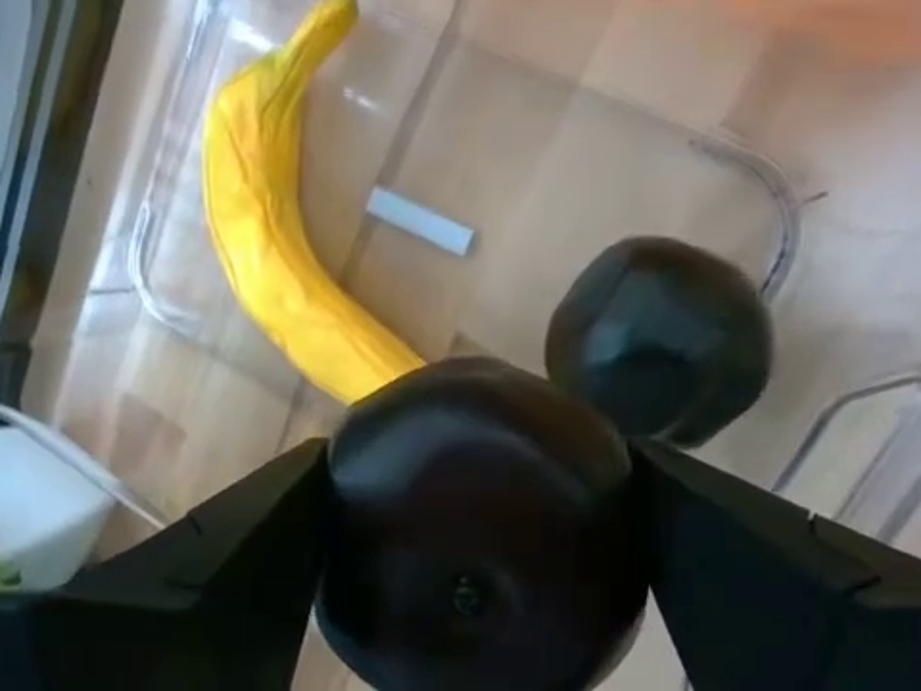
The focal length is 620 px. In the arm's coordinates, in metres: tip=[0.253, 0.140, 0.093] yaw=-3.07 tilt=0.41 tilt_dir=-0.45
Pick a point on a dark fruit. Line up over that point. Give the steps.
Dark fruit: pixel (474, 519)
Going straight down, the gripper lands at: (480, 459)
Gap right in the image: about 0.006 m
Gap up in the image: about 0.000 m
Image right, in the arm's axes = (cos(yaw), sin(yaw)) = (cos(-3.07), sin(-3.07)) = (-0.997, -0.072)
Image up, in the arm's axes = (-sin(yaw), cos(yaw)) = (0.072, -0.997)
Move = gap right * image right + gap up * image up = 0.006 * (-0.997, -0.072) + 0.000 * (0.072, -0.997) = (-0.006, 0.000) m
New position = tip + move = (0.253, 0.140) + (-0.006, 0.000) = (0.247, 0.140) m
Length of the move = sqrt((-0.006)^2 + 0.000^2) = 0.006 m
Already lined up (within 0.02 m)? 0.006 < 0.02, so yes
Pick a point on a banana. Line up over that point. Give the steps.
Banana: pixel (275, 229)
Going straight down, the gripper lands at: (480, 459)
Gap right in the image: about -0.090 m
Gap up in the image: about 0.045 m
Image right, in the arm's axes = (cos(yaw), sin(yaw)) = (cos(-3.07), sin(-3.07)) = (-0.997, -0.072)
Image up, in the arm's axes = (-sin(yaw), cos(yaw)) = (0.072, -0.997)
Move = gap right * image right + gap up * image up = -0.090 * (-0.997, -0.072) + 0.045 * (0.072, -0.997) = (0.093, -0.038) m
New position = tip + move = (0.253, 0.140) + (0.093, -0.038) = (0.346, 0.102) m
Length of the move = sqrt(0.093^2 + (-0.038)^2) = 0.100 m
Already lined up (within 0.02 m)? 0.100 >= 0.02, so no
